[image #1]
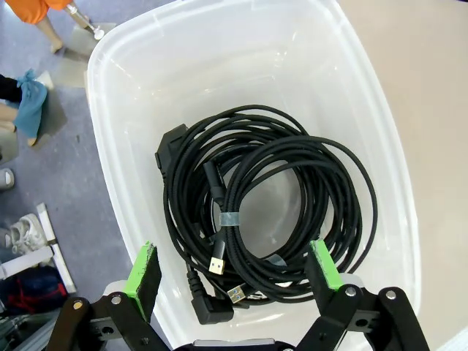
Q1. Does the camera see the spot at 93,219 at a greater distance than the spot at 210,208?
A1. Yes

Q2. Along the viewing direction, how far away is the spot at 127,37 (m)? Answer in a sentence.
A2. The camera is 0.177 meters from the spot at 127,37.

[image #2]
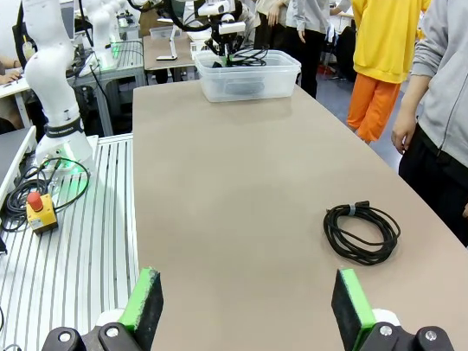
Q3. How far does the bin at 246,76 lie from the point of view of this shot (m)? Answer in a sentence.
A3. It's 0.921 meters away.

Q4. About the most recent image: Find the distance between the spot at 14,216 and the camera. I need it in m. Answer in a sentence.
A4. I'd say 0.744 meters.

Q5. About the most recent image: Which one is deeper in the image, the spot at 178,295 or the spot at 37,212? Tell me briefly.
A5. The spot at 37,212.

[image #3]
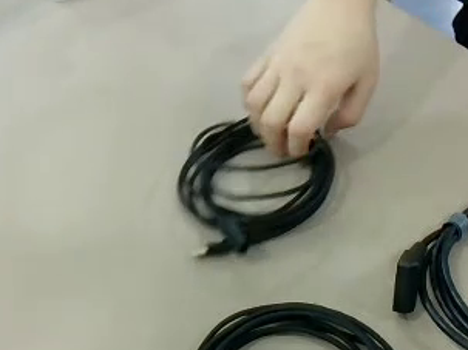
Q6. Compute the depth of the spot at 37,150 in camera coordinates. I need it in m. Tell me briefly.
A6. Depth: 0.597 meters.

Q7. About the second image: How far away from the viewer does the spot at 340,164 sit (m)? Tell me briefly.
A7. Somewhere near 0.707 meters.

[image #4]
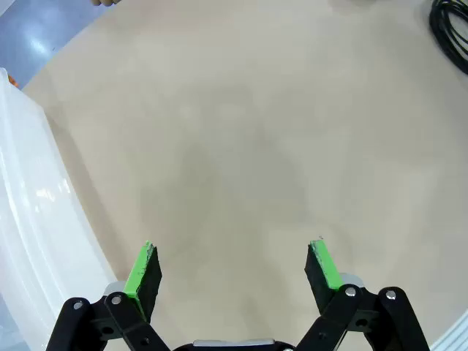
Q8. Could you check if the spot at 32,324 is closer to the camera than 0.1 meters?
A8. No

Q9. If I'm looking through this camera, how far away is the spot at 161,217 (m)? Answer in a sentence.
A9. That's 0.251 meters.

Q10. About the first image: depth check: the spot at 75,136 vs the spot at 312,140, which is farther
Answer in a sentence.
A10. The spot at 75,136 is the farther one.

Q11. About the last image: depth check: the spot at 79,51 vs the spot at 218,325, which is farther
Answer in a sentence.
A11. The farther one is the spot at 79,51.

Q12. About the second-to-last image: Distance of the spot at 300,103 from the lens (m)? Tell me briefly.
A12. 0.464 meters from the camera.

